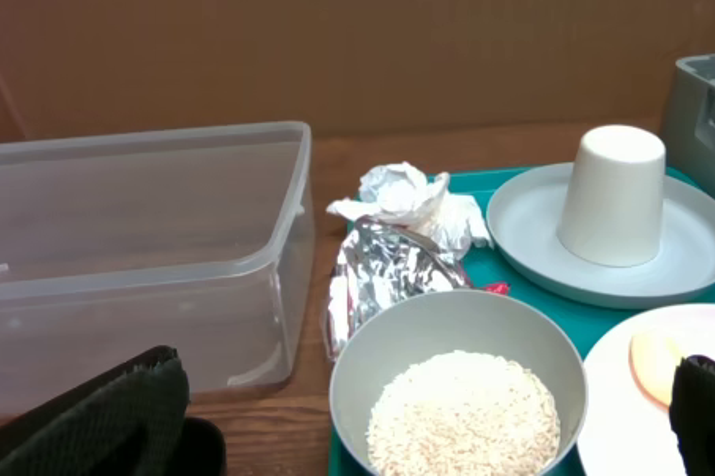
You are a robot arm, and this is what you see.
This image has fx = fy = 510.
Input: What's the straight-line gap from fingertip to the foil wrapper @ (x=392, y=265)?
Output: 231 millimeters
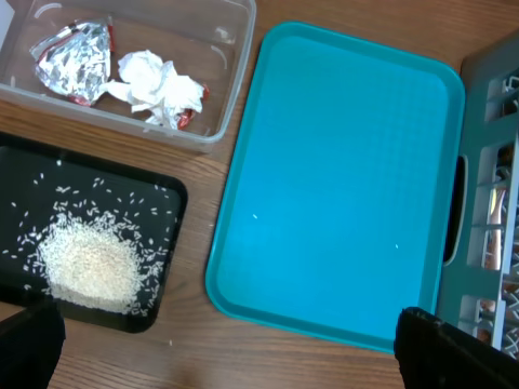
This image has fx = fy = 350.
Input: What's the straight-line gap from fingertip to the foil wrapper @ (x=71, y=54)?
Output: 449 millimeters
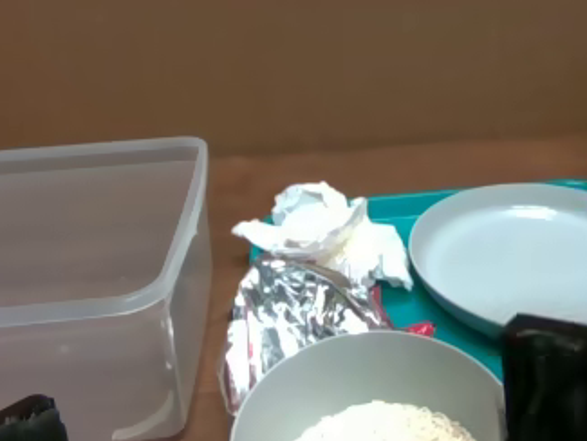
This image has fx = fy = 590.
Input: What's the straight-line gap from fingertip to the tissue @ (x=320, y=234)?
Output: 294 millimeters
